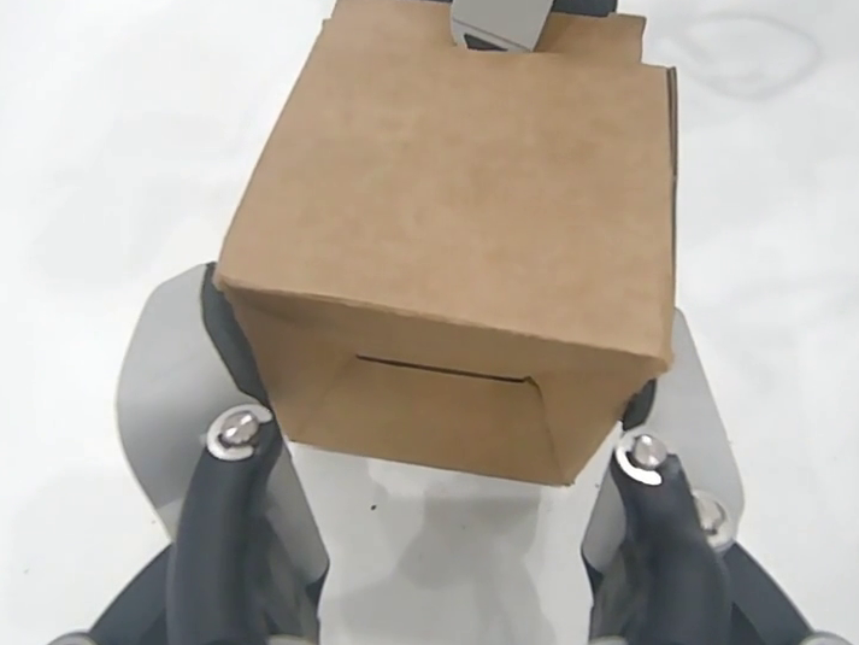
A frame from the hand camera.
open gripper how much for the cardboard at (448, 261)? Answer in a sentence. To grasp the cardboard at (448, 261), the gripper must open about 7.5 cm.
What distance separates the cardboard at (448, 261) from the camera? Answer in a sentence. The cardboard at (448, 261) is at a depth of 9.5 cm.
